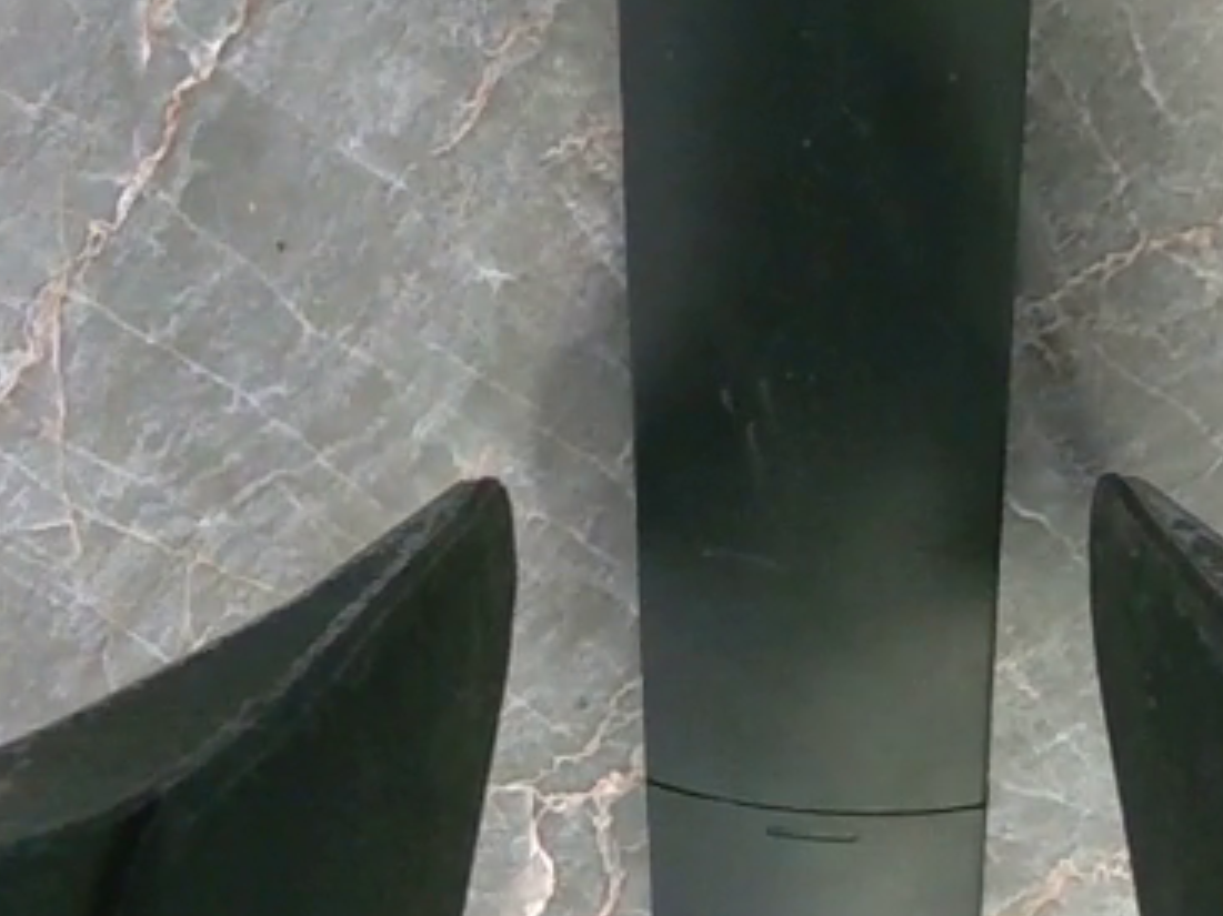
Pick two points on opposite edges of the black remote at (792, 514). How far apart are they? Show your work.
Actual size ≈ 3.7 cm
Edges: (638, 514), (1001, 514)
Size in pixels = 1001 - 638 = 363 px
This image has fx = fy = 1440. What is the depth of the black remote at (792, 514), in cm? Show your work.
Depth = focal length · actual size / size in pixels = 1440 · 3.7 / 363 = 14.7 cm
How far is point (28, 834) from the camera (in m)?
0.066
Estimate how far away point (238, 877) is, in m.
0.079
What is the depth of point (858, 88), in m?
0.130
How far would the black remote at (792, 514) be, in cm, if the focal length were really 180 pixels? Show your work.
Depth = focal length · actual size / size in pixels = 180 · 3.7 / 363 = 1.8 cm
